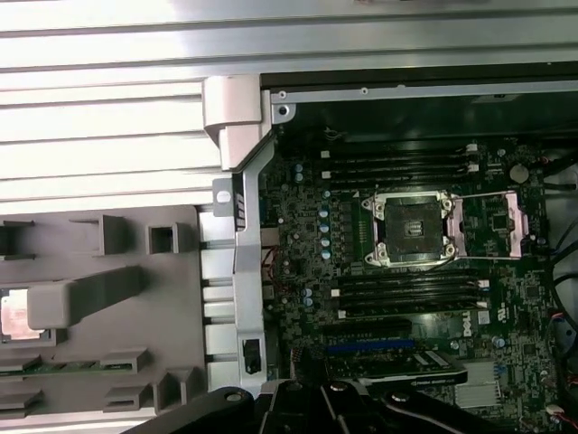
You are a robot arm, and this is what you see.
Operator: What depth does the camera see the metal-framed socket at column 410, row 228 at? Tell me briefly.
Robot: Looks like 36.4 centimeters.
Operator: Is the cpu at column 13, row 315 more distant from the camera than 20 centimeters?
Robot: yep
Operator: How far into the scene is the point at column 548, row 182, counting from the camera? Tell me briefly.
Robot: Around 38.7 centimeters.
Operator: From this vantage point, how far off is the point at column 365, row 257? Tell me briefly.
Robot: 36.4 centimeters.
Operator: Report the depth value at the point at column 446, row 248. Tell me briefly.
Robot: Its depth is about 36.1 centimeters.
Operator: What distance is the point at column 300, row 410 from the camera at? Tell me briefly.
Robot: Roughly 9.4 centimeters.
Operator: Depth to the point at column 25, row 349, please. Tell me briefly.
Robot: Maybe 36.6 centimeters.
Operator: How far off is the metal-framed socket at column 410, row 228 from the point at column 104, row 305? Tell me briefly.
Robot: I get 29.3 centimeters.
